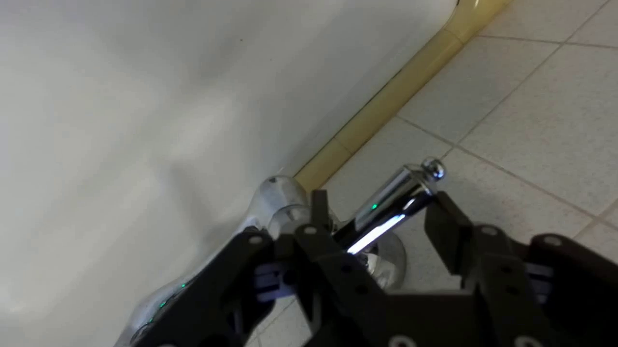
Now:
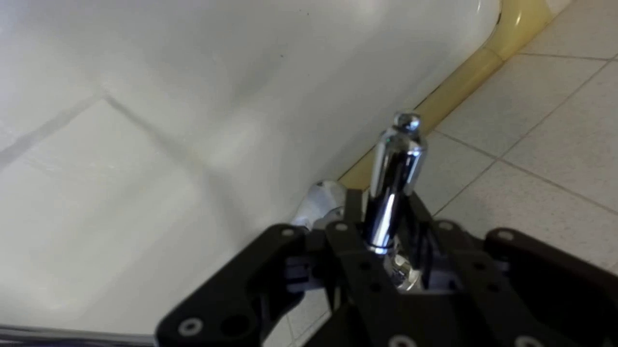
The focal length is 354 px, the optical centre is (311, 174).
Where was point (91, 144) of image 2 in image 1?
[40, 138]
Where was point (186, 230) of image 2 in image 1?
[150, 223]
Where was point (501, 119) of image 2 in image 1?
[459, 104]
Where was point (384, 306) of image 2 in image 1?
on the gripper
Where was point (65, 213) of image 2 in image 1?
[18, 212]
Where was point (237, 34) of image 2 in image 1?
[192, 17]
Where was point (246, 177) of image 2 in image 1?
[211, 166]
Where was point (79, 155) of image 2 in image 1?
[28, 150]
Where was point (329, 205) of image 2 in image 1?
[280, 203]
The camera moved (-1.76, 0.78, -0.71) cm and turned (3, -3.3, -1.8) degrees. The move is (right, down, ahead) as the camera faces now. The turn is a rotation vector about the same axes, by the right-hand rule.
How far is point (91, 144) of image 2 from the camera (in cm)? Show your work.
Same point in image 1: (40, 138)
Lens distortion: small
Without the rotation = (40, 138) rotated by (-3, 3.3, 1.8) degrees = (73, 150)
Shift in x = 73 - 91 = -18 px
Pixels from centre = 73 - 311 = -238 px
Depth = (focal length · move right - pixels from centre · move ahead) / shift = (354 · (-1.76) - (-238) · (-0.71)) / (-18) = (-623.04 - 168.98) / (-18) = -792.02 / (-18) = 44.0 cm
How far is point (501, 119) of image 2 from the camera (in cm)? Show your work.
Same point in image 1: (459, 104)
Lens distortion: small
Without the rotation = (459, 104) rotated by (-3, 3.3, 1.8) degrees = (484, 127)
Shift in x = 484 - 501 = -17 px
Pixels from centre = 484 - 311 = 173 px
Depth = (focal length · move right - pixels from centre · move ahead) / shift = (354 · (-1.76) - 173 · (-0.71)) / (-17) = (-623.04 - (-122.83)) / (-17) = -500.21 / (-17) = 29.4 cm
